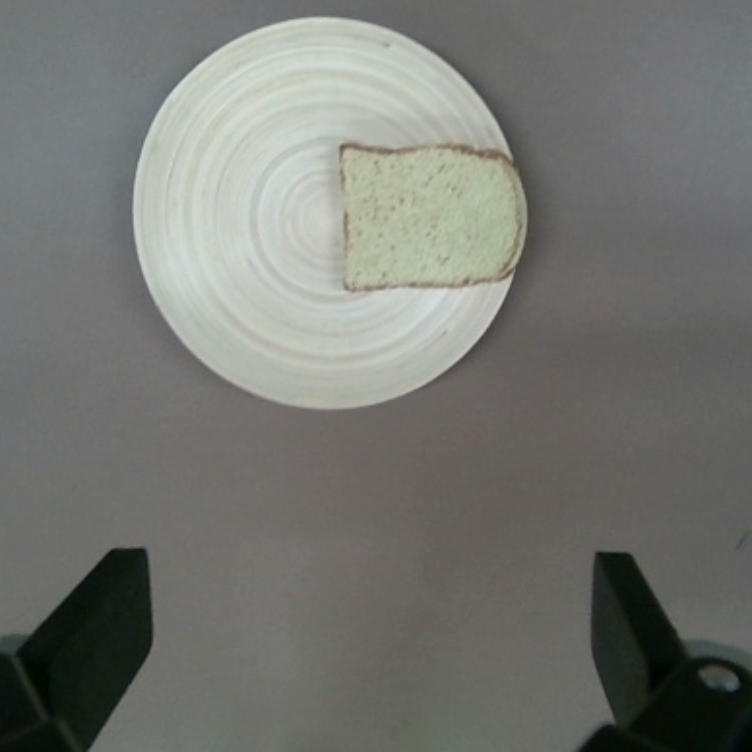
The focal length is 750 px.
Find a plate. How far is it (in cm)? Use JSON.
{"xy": [239, 206], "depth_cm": 60.1}
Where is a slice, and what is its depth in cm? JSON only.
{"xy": [433, 212], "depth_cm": 57.8}
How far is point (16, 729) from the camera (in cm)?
9.3
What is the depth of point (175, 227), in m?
0.59
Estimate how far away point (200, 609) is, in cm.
68.0
